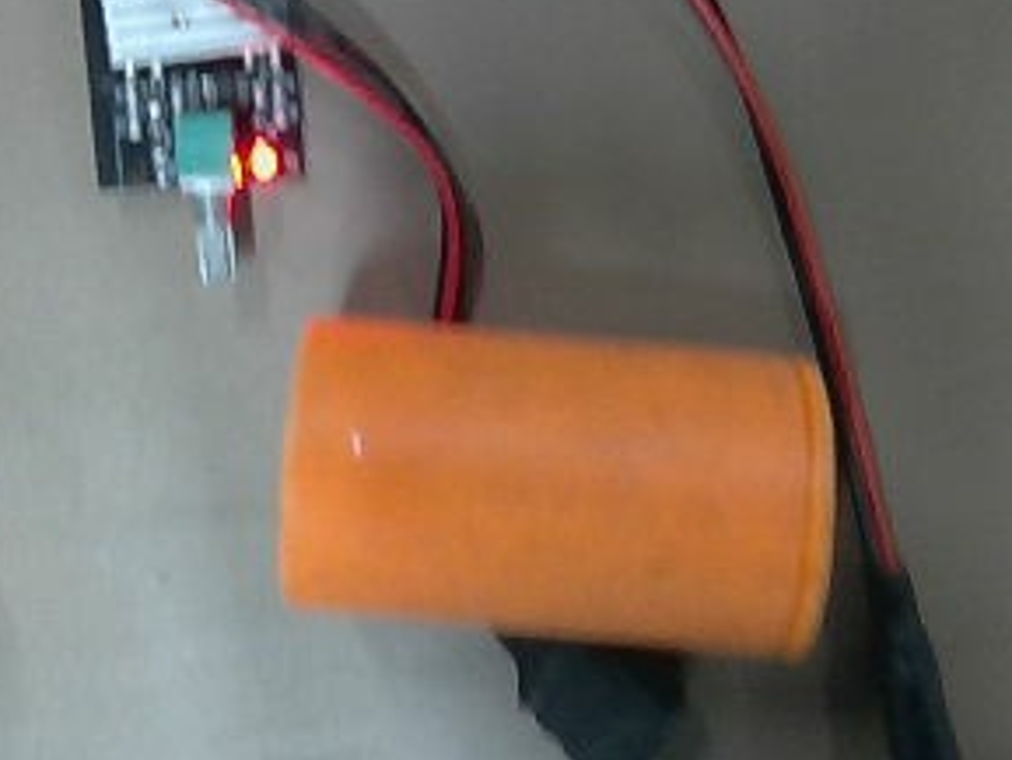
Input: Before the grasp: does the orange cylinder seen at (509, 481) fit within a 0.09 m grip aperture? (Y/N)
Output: Y
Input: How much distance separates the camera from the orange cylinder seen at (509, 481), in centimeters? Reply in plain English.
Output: In camera coordinates, the orange cylinder seen at (509, 481) has a depth of 24.0 cm.
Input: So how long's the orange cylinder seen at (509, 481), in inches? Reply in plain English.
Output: At full length, the orange cylinder seen at (509, 481) measures close to 3.2 in.
